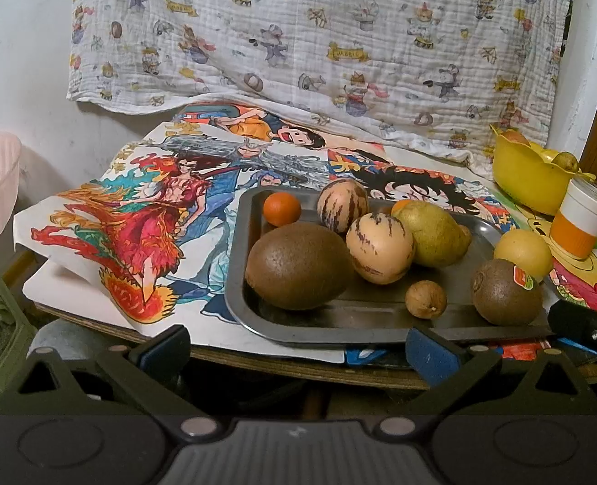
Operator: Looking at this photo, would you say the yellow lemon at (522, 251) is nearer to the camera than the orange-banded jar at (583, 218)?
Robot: yes
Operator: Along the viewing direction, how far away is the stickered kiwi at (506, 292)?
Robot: 20.8 cm
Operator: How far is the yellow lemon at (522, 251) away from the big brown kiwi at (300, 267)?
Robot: 21.8 cm
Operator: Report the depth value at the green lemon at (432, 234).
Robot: 26.0 cm
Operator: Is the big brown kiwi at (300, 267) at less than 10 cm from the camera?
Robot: no
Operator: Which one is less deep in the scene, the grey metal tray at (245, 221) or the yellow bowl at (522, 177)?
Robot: the grey metal tray
